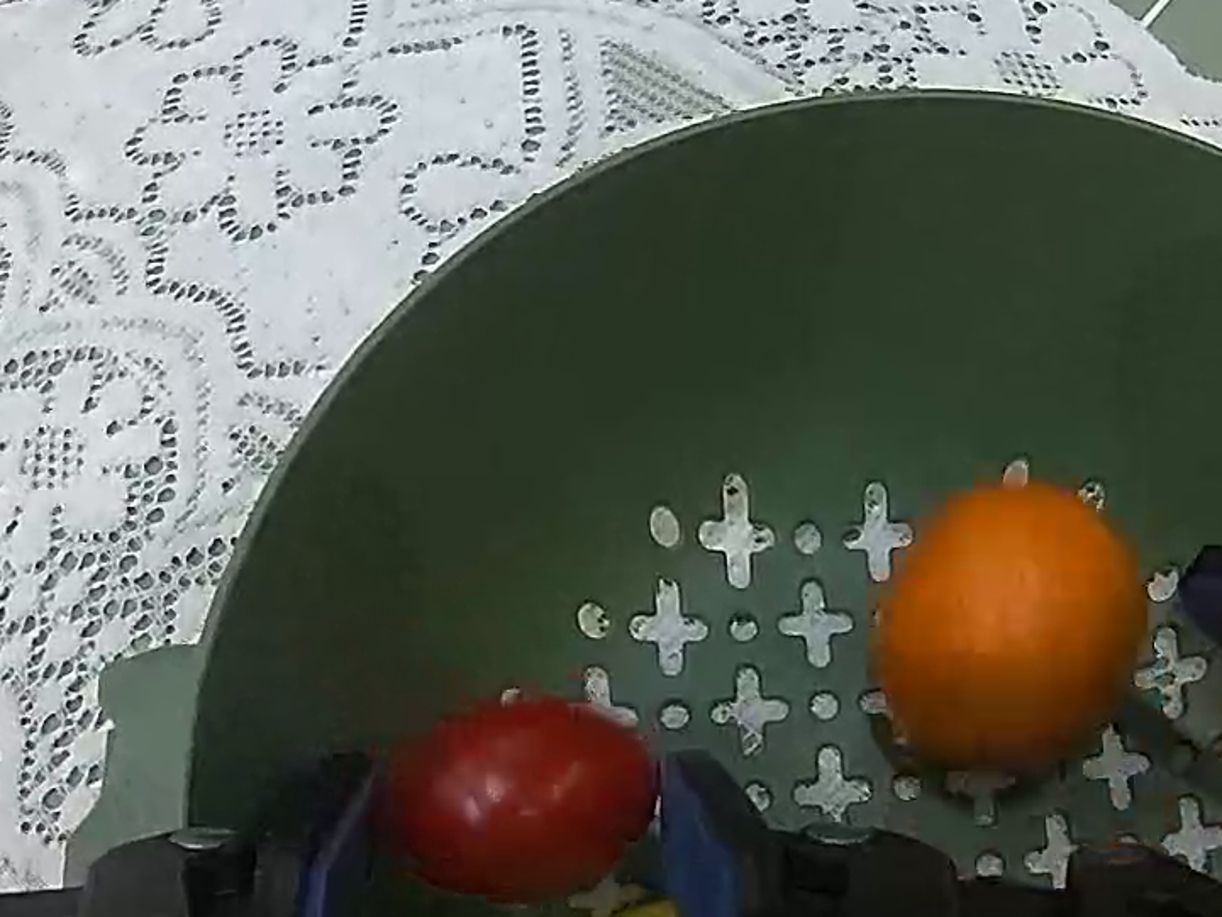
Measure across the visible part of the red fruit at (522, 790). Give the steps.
True size ≈ 2.5 cm
Edges: (522, 697), (522, 904)
Apparent size = 904 − 697 = 207 px
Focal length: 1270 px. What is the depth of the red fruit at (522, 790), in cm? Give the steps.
Depth = focal length × true size / apparent size = 1270 × 2.5 / 207 = 15.3 cm
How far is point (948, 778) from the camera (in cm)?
20.7
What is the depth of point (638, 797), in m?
0.149
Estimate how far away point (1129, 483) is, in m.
0.209
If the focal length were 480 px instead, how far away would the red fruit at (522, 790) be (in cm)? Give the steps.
Depth = focal length × true size / apparent size = 480 × 2.5 / 207 = 5.8 cm
